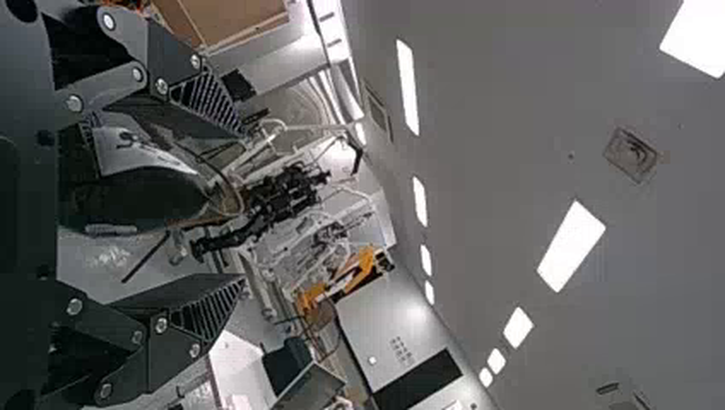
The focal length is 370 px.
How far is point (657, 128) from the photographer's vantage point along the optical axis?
1.844 meters

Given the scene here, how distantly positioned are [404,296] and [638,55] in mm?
7251

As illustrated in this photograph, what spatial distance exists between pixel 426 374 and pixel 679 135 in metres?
7.500

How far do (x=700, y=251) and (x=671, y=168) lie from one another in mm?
492

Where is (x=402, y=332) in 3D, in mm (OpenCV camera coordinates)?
(759, 2863, 8213)

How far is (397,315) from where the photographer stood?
830.4cm

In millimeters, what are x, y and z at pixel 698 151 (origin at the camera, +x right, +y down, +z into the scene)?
(1535, -243, 1714)

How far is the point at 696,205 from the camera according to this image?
6.062 feet

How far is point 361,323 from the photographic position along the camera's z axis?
8.188 metres

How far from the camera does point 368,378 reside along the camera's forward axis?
7877 millimetres

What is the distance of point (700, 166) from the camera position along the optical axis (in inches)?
68.49

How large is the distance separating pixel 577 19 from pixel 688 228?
1.258 meters

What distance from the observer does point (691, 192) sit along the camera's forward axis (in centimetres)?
183.7

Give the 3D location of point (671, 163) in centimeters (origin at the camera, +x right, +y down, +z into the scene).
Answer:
(153.4, -20.4, 186.6)

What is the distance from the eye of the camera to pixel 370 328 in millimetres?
8175

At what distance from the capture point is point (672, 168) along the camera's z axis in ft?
6.142
